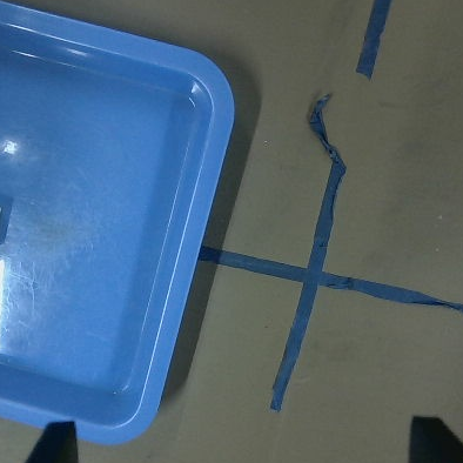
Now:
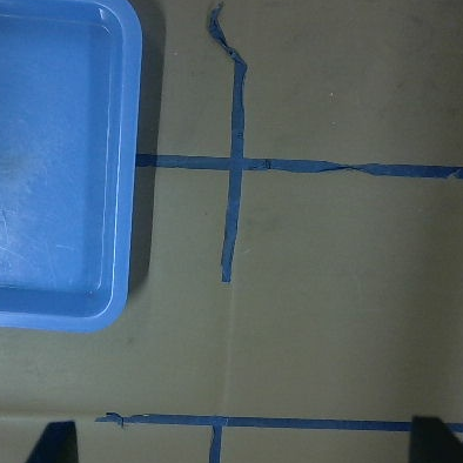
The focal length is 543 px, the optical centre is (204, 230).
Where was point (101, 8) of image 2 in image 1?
[192, 79]
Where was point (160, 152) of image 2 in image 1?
[226, 247]
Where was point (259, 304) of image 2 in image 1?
[309, 444]
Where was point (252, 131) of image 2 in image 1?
[338, 242]
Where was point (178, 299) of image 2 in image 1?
[214, 419]
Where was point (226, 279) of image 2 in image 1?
[275, 406]
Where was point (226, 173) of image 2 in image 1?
[298, 285]
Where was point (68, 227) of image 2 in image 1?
[104, 314]
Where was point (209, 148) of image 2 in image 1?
[284, 254]
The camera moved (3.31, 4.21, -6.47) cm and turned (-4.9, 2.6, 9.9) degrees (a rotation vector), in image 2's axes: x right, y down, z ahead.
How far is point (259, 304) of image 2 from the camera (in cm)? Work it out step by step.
In image 1: (309, 444)
Lens distortion: small
Corrected for the turn = (309, 444) rotated by (4.9, -2.6, -9.9) degrees = (311, 372)
Shift in y = 372 − 304 = 68 px
Pixels from centre = 372 − 230 = 142 px
Depth = (focal length × move down − pixels from centre × move ahead) / shift = (543 × 4.21 − 142 × (-6.47)) / 68 = (2286.03 − (-918.74)) / 68 = 3204.77 / 68 = 47.1 cm
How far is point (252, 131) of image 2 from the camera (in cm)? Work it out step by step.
In image 1: (338, 242)
Lens distortion: small
Corrected for the turn = (338, 242) rotated by (4.9, -2.6, -9.9) degrees = (309, 175)
Shift in x = 309 − 252 = 57 px
Pixels from centre = 309 − 204 = 105 px
Depth = (focal length × move right − pixels from centre × move ahead) / shift = (543 × 3.31 − 105 × (-6.47)) / 57 = (1797.33 − (-679.35)) / 57 = 2476.68 / 57 = 43.5 cm
